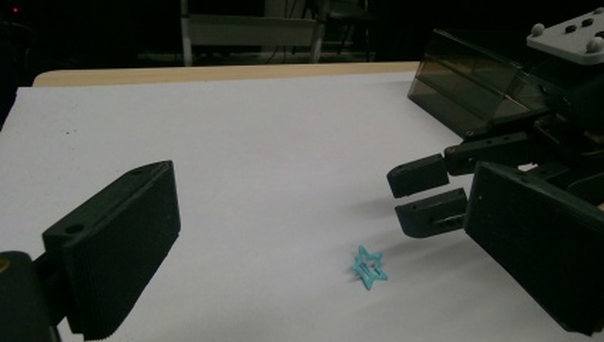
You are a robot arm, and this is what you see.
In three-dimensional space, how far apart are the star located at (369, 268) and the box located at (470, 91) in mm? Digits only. 284
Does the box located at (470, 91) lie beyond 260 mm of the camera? Yes
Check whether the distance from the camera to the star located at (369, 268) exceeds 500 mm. No
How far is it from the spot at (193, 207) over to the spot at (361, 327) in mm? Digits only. 152
